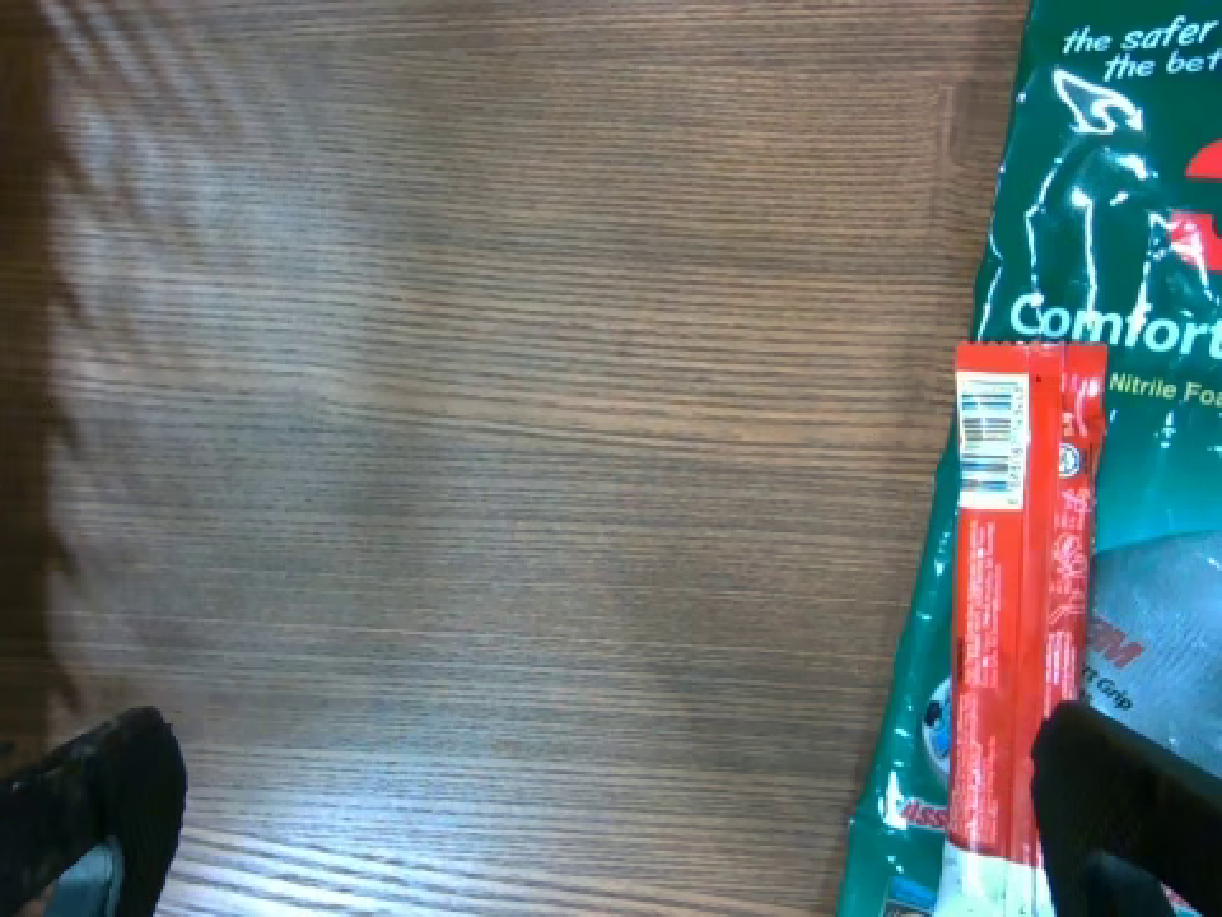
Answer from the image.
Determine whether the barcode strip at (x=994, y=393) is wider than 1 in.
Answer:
no
